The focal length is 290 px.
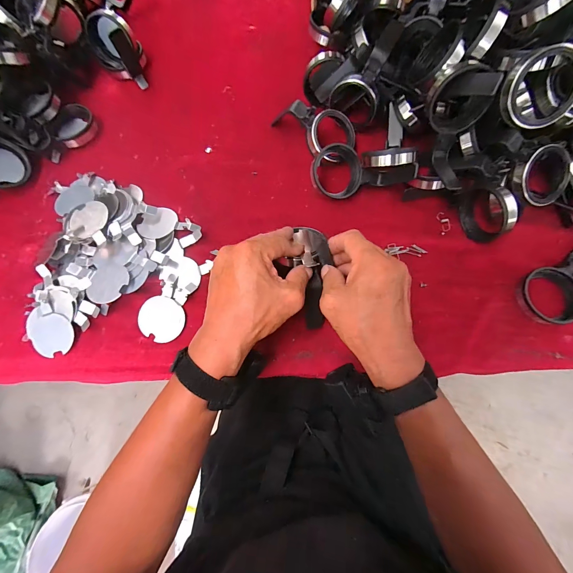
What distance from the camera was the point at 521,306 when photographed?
0.37m

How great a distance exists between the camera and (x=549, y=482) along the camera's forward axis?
39.88 inches

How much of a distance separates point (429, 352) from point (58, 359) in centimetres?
47.6

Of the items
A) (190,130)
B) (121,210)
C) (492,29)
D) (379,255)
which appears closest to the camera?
(379,255)

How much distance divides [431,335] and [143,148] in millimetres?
507

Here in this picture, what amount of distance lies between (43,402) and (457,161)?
1446mm

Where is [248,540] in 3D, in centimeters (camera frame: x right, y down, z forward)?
(-4.4, 29.9, 34.3)

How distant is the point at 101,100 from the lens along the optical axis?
1.584ft

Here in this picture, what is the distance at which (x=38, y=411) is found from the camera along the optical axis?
107.8 centimetres

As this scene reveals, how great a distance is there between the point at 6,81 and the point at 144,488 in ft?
1.88

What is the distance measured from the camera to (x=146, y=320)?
38.0cm

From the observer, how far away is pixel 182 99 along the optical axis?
488mm

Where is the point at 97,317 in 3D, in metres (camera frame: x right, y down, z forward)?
(-0.246, 0.040, 0.378)

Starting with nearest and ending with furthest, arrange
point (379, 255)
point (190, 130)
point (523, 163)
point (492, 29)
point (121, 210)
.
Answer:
point (379, 255) → point (492, 29) → point (523, 163) → point (121, 210) → point (190, 130)

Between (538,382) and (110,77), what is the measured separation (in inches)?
57.56

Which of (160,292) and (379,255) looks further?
(160,292)

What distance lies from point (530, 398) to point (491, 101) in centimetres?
111.0

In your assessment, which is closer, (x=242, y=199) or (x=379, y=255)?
(x=379, y=255)

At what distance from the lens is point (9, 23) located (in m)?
0.43

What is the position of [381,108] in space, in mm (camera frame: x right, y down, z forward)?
(139, -261, 426)

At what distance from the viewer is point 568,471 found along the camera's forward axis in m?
1.00

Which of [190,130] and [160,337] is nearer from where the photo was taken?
[160,337]

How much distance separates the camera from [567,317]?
1.203 ft
